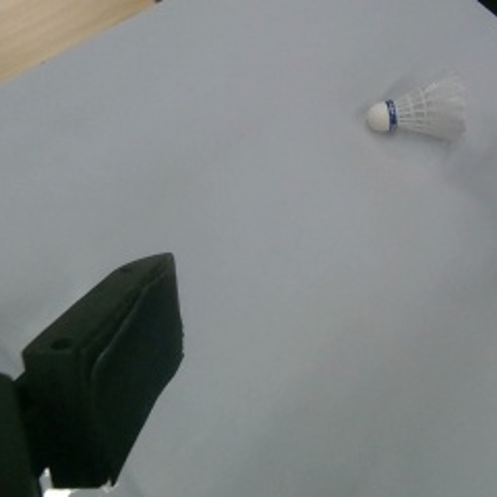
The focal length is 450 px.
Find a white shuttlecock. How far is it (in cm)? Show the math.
Location: (427, 110)
Endpoints: (371, 108), (462, 108)
Apparent size = 462 − 371 = 91 px
Actual size ≈ 7.6 cm
Depth = focal length × actual size / apparent size = 450 × 7.6 / 91 = 37.6 cm
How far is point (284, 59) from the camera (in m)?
0.413
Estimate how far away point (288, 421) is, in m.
0.306
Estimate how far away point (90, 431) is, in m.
0.064
